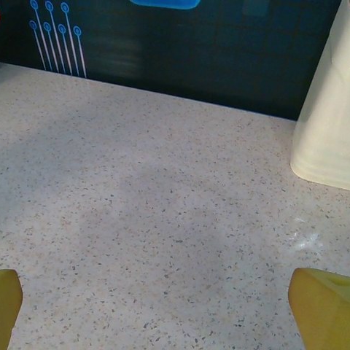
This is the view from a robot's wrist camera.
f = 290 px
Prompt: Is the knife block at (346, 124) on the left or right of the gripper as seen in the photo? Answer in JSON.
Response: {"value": "right"}

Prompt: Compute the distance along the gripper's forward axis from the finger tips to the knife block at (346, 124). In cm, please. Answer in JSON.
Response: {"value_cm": 23}

